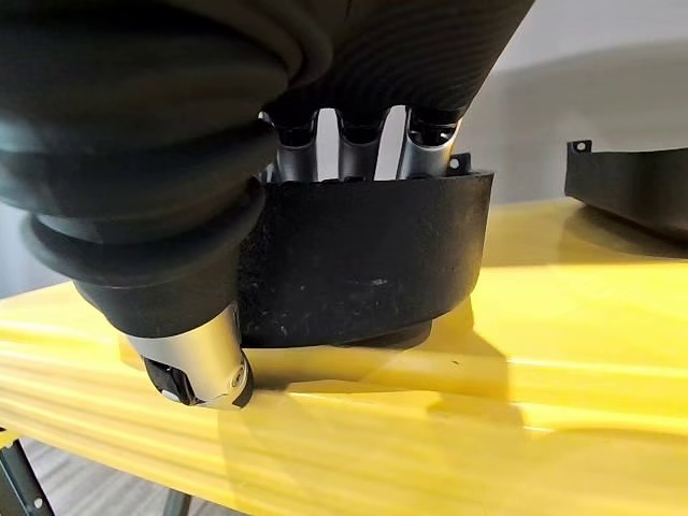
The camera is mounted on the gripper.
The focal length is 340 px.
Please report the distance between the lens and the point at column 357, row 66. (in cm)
Roughly 7.9 centimeters
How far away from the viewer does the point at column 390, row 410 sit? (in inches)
Roughly 4.4 inches
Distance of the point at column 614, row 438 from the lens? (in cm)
Roughly 9.0 centimeters
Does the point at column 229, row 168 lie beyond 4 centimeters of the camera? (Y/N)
Y
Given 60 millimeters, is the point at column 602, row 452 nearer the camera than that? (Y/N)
N
